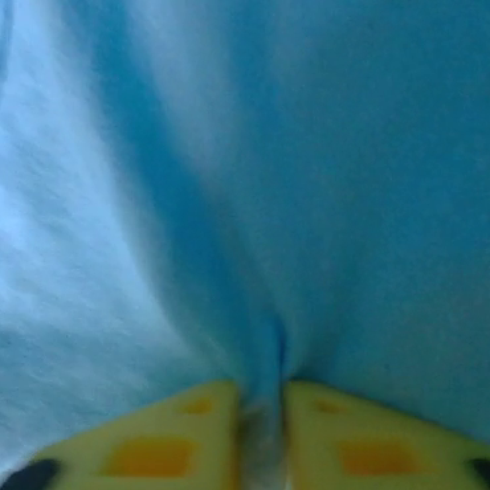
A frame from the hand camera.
Relative to the end effector, the blue cloth near column 164, row 141 falls on the left.
Looking through the camera, the blue cloth near column 164, row 141 is about 9.3 centimeters away.
From the hand camera's perspective, the blue cloth near column 164, row 141 is offset from the gripper centerline by 4.3 centimeters up.
